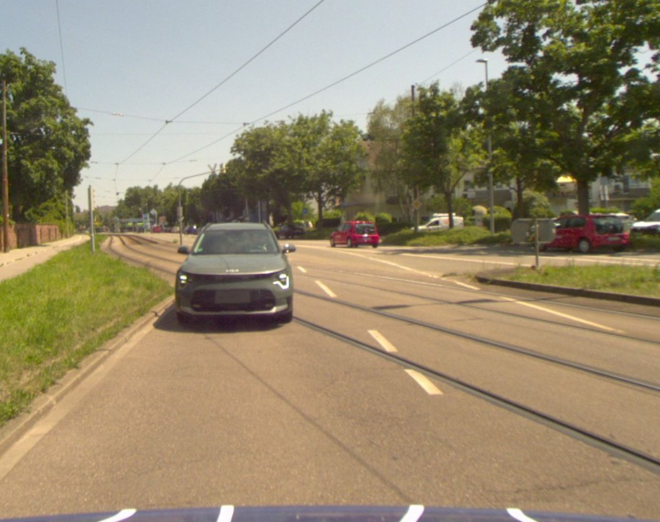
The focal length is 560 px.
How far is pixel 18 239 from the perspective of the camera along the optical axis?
37.9m

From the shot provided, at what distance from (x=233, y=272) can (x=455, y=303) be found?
4.91m

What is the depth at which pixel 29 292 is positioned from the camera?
11.8 metres

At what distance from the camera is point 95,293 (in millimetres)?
11994

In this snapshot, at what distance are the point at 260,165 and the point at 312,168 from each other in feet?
45.1

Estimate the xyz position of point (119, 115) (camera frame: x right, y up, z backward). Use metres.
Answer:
(-8.12, 5.55, -20.03)

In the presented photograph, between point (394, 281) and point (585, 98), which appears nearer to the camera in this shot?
point (394, 281)

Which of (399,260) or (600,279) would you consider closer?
(600,279)

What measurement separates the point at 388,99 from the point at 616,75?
101 feet

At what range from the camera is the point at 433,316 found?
996cm

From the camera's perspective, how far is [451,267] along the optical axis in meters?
18.2

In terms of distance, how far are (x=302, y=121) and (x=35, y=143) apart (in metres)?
26.0

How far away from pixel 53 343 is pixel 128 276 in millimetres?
9277

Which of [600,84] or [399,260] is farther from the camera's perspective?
[600,84]

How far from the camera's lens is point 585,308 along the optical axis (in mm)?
10546

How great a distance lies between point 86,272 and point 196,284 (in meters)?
10.3

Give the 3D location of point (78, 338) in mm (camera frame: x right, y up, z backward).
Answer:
(-3587, -1098, -7454)

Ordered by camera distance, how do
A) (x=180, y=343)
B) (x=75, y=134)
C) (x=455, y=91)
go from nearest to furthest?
(x=180, y=343) → (x=455, y=91) → (x=75, y=134)

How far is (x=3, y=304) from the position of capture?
33.7 ft

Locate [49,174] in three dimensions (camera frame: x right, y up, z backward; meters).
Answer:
(-22.40, 6.79, -40.86)

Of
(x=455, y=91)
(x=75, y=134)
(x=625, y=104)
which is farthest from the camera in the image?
(x=75, y=134)

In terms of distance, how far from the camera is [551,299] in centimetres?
1152

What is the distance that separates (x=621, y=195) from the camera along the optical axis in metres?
64.8
